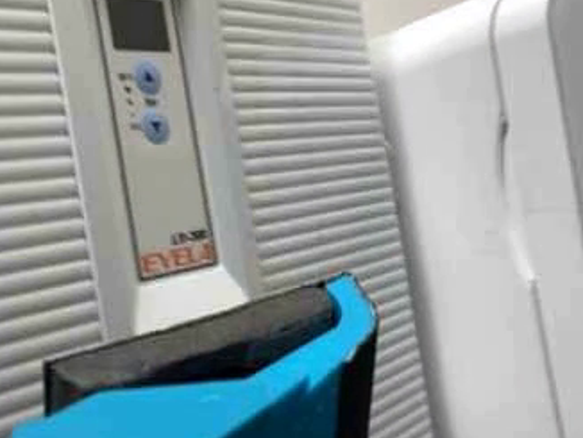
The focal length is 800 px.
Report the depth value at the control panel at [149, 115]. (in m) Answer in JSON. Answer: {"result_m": 0.283}
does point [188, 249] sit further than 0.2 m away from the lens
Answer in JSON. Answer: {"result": true}
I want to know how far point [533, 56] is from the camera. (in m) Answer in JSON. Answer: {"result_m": 0.338}
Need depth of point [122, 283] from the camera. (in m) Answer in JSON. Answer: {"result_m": 0.265}
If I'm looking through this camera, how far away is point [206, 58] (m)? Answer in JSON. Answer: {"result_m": 0.301}
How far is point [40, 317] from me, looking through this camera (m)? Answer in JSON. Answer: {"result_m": 0.244}
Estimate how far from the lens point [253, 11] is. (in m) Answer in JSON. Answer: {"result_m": 0.326}
